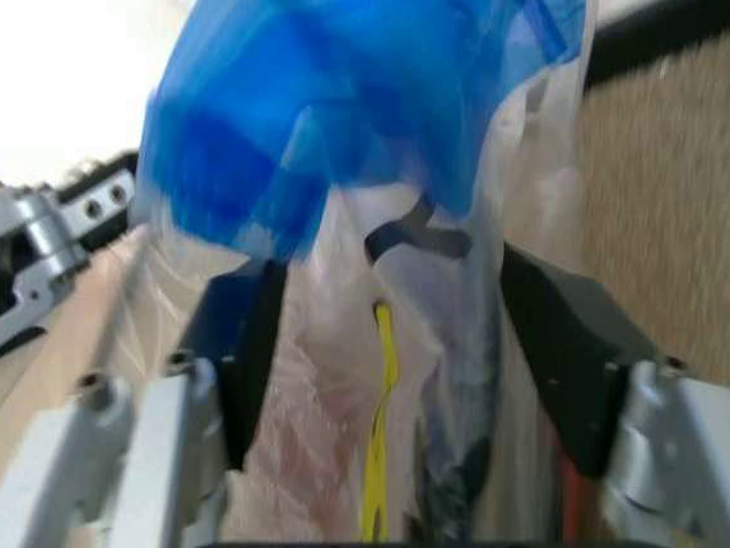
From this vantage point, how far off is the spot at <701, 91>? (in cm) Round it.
32 cm.

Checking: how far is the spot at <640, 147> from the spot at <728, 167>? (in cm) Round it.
6 cm.

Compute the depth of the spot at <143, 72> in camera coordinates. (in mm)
467 mm.

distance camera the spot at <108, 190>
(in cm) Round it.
18 cm.

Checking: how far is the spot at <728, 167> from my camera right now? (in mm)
300 mm.

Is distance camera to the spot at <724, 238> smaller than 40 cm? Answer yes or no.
Yes.

